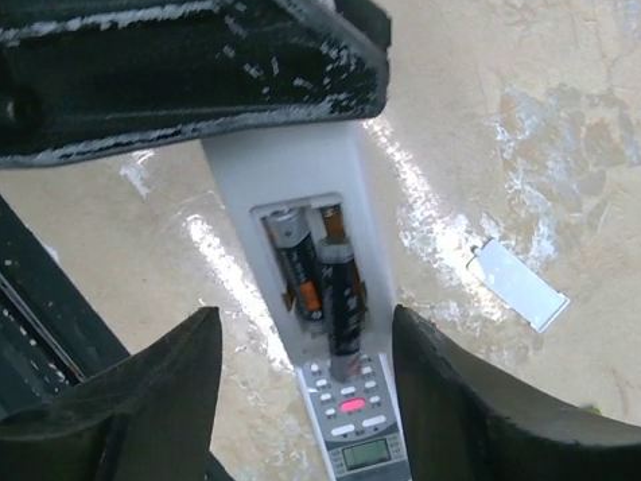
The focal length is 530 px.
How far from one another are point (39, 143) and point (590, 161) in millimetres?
292

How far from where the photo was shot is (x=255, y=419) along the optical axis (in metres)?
0.325

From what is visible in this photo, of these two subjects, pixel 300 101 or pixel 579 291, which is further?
pixel 579 291

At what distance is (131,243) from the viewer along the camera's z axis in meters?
0.303

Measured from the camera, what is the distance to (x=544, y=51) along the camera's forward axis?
29.3cm

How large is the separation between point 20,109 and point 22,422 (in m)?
0.063

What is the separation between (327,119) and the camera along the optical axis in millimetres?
108

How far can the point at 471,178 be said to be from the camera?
0.304 m

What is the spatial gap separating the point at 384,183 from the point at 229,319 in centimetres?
12.0

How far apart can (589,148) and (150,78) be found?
0.897 ft

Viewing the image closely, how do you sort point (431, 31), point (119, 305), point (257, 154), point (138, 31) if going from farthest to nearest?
point (119, 305) → point (431, 31) → point (257, 154) → point (138, 31)

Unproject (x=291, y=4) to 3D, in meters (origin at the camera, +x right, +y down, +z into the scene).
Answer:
(-0.005, -0.042, 0.095)

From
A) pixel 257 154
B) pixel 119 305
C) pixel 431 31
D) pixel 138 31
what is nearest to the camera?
pixel 138 31

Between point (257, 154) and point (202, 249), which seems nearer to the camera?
point (257, 154)

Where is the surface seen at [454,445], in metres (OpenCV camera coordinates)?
(0.022, 0.034, 0.087)

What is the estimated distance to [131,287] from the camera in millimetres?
308

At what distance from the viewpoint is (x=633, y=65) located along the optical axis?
0.296 meters

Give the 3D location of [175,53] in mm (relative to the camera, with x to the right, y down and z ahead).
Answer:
(-28, -36, 101)

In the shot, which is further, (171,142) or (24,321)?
(24,321)

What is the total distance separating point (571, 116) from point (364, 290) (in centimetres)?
21.8

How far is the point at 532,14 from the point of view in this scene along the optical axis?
28.9 cm

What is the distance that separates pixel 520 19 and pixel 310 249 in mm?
222

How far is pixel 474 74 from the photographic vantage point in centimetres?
29.4
